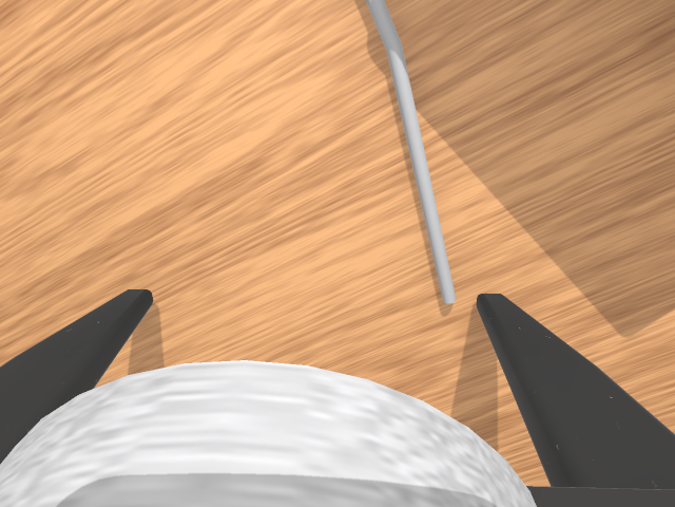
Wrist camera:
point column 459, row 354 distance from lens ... 5.0 in.
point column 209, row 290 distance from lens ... 4.8 in.
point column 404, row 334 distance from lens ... 4.9 in.
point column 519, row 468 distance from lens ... 5.7 in.
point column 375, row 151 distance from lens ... 4.2 in.
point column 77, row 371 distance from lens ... 3.5 in.
